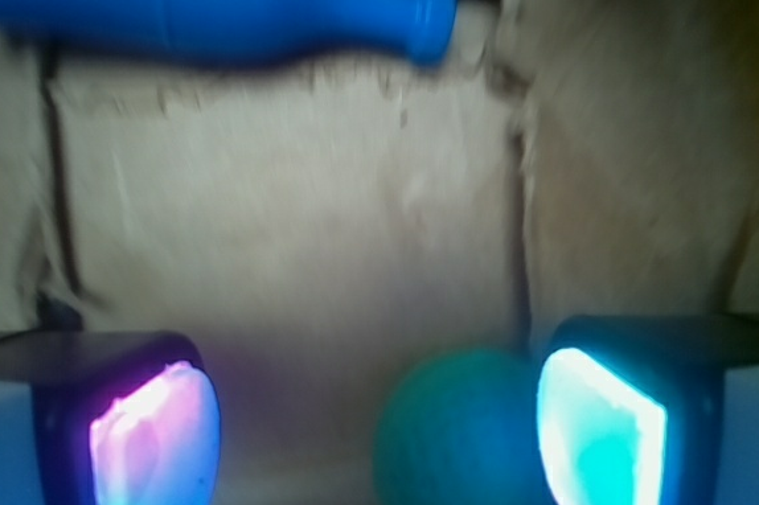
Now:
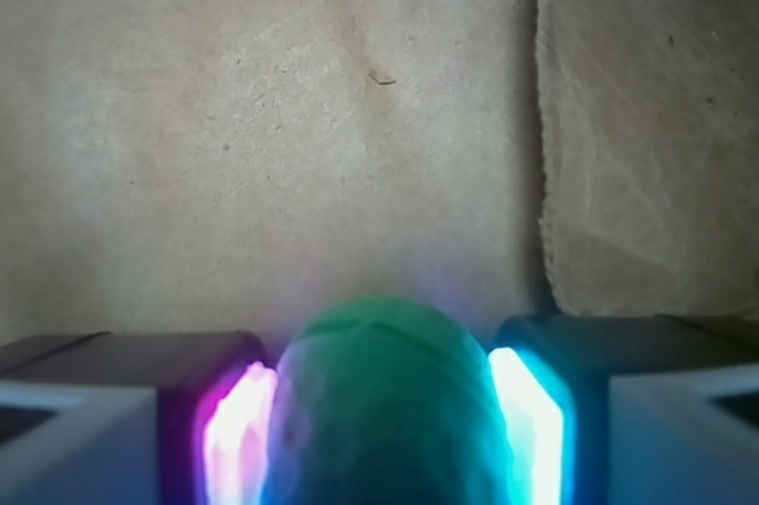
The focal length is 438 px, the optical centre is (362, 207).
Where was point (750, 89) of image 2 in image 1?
[686, 211]
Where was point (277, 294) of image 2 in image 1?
[354, 380]
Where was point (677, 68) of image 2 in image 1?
[627, 204]
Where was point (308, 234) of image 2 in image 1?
[372, 341]
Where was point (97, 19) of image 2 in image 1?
[217, 205]
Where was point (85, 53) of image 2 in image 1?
[212, 229]
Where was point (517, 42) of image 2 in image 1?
[508, 199]
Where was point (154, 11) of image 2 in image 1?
[256, 197]
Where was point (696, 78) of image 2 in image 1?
[642, 210]
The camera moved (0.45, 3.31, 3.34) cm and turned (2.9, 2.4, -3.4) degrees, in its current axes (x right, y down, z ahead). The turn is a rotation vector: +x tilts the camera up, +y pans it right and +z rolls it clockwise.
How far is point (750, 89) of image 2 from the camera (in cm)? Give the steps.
In image 1: (686, 211)
Lens distortion: too large to triangulate
Estimated depth ~ 7.4 cm
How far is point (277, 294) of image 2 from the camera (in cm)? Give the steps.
In image 1: (354, 380)
Lens distortion: small
Without the rotation = (354, 380) rotated by (-2.9, -2.4, 3.4) degrees = (324, 405)
Shift in y = 405 - 294 = 111 px
Pixels from centre = 405 - 207 = 198 px
Depth = (focal length * move down - pixels from centre * move ahead) / shift = (438 * 3.31 - 198 * 3.34) / 111 = (1449.78 - 661.32) / 111 = 788.46 / 111 = 7.1 cm
